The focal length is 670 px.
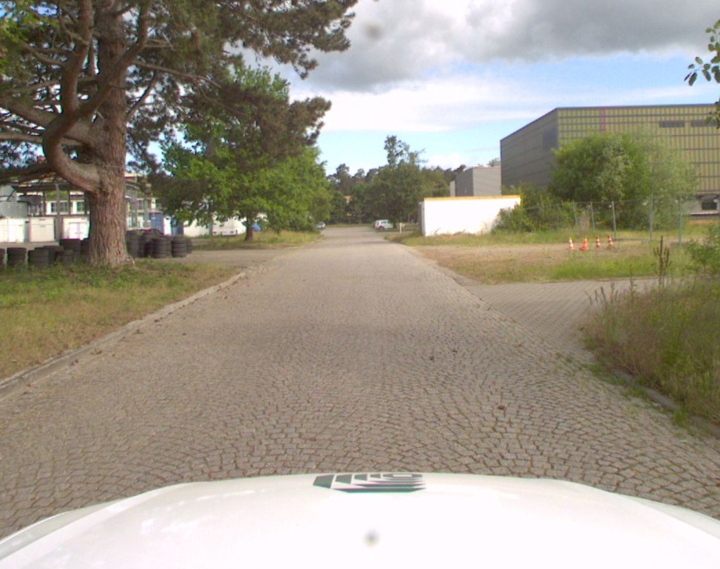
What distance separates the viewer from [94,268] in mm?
17185

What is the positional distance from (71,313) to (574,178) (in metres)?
36.9

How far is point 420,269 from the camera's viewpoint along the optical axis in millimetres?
20098

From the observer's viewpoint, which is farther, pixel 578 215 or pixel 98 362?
pixel 578 215

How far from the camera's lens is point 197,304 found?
1332cm

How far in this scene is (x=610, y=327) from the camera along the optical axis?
7.52m

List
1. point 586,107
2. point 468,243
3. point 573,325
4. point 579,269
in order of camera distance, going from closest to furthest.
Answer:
point 573,325 → point 579,269 → point 468,243 → point 586,107

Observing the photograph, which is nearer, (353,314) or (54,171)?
(353,314)

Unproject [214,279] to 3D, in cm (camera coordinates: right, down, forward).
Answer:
(-375, -17, 1732)

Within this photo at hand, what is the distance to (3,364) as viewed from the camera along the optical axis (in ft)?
23.5

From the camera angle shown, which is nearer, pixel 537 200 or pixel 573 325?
pixel 573 325

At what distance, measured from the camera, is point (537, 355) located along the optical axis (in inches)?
292

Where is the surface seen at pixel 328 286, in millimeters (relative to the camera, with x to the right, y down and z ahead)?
(-734, 3, 15768)

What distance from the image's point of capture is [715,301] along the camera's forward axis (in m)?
8.81

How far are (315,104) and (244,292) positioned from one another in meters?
9.48

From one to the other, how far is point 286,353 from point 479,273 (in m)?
11.5

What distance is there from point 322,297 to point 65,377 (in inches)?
264

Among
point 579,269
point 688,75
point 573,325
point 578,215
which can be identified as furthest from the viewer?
point 578,215

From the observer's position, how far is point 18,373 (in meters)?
7.06

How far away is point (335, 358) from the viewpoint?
7.51 meters

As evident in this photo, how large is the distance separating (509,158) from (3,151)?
60.4 metres

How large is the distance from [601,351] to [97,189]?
1380 cm

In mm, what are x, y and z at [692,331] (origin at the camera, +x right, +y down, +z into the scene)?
(3341, 452, 6795)
